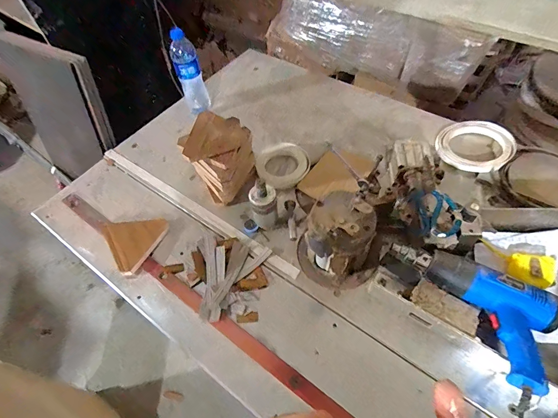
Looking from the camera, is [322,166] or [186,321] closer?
[186,321]

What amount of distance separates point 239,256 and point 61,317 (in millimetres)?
1248

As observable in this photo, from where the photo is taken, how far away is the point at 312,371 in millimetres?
578

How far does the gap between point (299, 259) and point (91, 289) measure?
1292 mm

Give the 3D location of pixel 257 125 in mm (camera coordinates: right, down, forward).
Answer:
(-59, -234, 956)

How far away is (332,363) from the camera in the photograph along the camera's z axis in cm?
58.6

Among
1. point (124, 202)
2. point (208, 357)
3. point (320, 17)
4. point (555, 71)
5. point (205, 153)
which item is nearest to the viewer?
point (208, 357)

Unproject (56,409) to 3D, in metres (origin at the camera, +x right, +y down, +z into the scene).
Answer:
(-0.738, 0.663, 1.131)

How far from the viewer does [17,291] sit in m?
1.571

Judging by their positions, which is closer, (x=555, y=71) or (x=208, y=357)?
(x=208, y=357)

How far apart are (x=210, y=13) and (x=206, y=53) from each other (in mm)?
271

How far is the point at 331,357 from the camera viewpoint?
595mm

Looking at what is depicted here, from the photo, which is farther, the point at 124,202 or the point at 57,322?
the point at 57,322

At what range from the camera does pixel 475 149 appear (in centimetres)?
87.4

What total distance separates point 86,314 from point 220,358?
3.896 feet

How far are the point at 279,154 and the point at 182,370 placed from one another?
1032 millimetres

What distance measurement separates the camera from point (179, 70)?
0.887m

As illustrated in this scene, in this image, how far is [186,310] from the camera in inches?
26.67

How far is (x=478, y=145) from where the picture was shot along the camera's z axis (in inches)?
34.23

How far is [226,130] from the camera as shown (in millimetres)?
730

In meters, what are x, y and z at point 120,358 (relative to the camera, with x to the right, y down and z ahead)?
(-0.729, 0.691, 1.576)

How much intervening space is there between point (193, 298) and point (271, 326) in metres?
0.171

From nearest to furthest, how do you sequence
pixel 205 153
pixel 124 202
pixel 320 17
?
pixel 205 153
pixel 124 202
pixel 320 17
